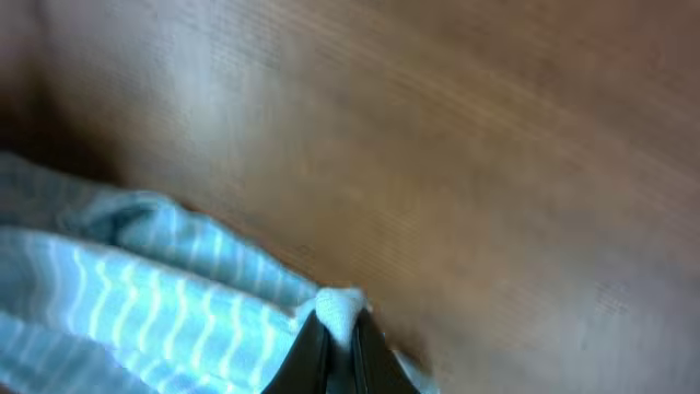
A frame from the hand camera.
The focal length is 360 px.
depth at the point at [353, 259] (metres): 0.145
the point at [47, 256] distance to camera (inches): 5.8
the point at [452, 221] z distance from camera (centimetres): 14.0
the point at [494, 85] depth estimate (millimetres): 136
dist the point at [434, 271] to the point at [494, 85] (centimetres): 7.6
